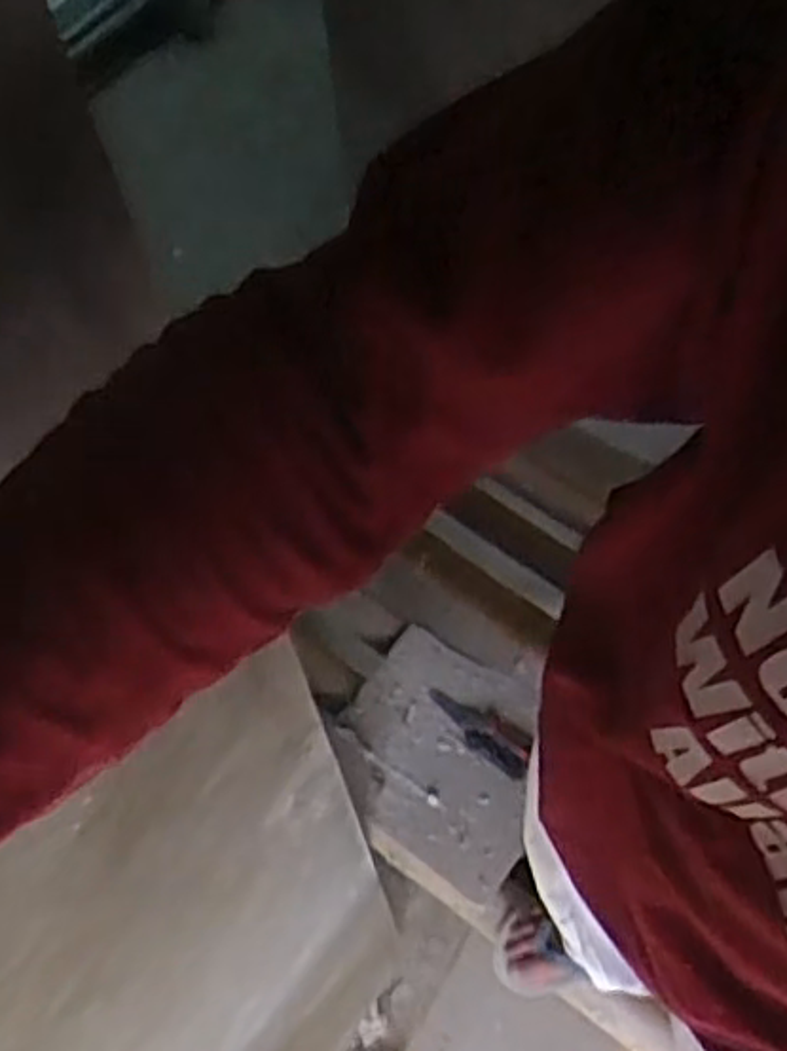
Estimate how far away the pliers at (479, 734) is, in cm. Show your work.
Opposite edges: (428, 691), (527, 761)
True size across the line of sight ≈ 17.2 cm
Size in pixels = √((527 - 428)² + (761 - 691)²) = 121 px
Focal length ≈ 1060 px
Depth = focal length × true size / size in pixels = 1060 × 17.2 / 121 = 150.7 cm
